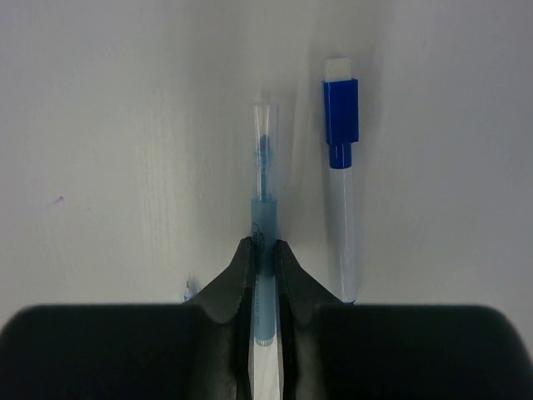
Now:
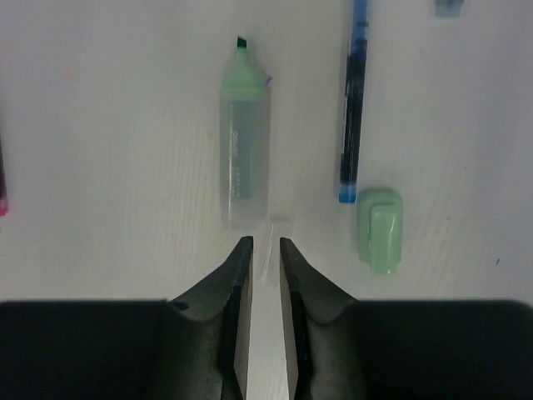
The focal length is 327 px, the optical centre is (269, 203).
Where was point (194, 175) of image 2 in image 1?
out of view
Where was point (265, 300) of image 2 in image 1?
out of view
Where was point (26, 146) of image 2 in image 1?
out of view
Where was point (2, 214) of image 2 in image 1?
out of view
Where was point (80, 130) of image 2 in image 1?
out of view
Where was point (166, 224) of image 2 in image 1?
out of view
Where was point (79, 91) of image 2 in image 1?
out of view
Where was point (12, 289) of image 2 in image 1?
out of view
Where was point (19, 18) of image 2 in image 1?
out of view
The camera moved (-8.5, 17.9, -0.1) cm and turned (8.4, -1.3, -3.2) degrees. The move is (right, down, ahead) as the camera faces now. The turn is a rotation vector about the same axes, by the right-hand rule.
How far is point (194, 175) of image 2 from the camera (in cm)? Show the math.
Match in image 1: out of view, so can't triangulate
Depth by eye ≈ 19.5 cm
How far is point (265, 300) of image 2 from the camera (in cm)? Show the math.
Match in image 1: out of view, so can't triangulate
Depth by eye ≈ 21.2 cm
